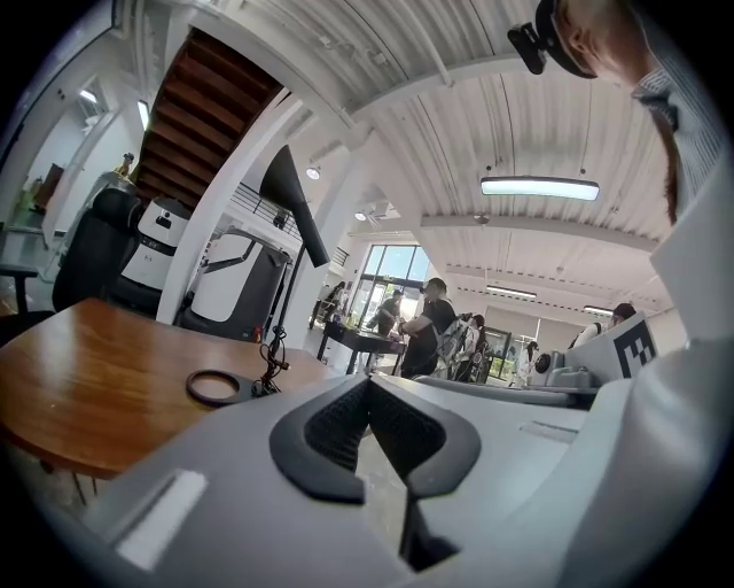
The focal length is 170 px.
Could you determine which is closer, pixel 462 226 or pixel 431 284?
pixel 431 284

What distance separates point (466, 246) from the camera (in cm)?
306.1

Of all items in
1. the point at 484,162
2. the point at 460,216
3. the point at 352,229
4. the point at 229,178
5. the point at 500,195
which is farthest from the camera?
the point at 352,229

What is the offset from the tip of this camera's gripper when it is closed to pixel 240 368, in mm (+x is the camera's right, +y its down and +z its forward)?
(-407, 188, 344)

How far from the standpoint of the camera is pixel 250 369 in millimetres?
482

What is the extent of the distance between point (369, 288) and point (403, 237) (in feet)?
8.700

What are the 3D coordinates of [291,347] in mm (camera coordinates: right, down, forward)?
(-593, 444, 1292)

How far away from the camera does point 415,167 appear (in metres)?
1.825

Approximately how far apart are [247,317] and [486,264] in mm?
4299

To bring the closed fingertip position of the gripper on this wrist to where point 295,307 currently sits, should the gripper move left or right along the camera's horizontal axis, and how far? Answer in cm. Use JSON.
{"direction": "left", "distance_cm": 54.5}

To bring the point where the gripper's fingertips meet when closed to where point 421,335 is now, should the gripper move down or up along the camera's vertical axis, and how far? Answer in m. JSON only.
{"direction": "down", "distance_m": 0.320}

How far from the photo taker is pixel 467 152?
53.09 inches

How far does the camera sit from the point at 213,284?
1161mm

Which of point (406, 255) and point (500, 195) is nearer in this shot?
point (500, 195)

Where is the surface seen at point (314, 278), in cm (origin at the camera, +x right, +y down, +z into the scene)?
(-40.7, -10.8, 134.6)

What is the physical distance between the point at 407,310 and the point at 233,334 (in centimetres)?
600.9

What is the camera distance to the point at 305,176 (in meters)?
5.894

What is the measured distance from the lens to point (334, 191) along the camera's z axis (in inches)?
55.64

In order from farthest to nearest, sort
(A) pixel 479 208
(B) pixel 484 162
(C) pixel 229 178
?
(A) pixel 479 208
(B) pixel 484 162
(C) pixel 229 178

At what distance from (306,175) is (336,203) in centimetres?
630.2

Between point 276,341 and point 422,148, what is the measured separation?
87.18 inches

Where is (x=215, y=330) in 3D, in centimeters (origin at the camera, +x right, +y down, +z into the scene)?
(-127.0, 32.1, 117.2)

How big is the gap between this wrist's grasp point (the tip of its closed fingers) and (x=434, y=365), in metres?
1.510

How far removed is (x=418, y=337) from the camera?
143.7 centimetres

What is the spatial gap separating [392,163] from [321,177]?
527.0cm

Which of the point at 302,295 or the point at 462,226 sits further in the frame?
the point at 462,226

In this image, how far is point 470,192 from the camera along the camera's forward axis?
1.845m
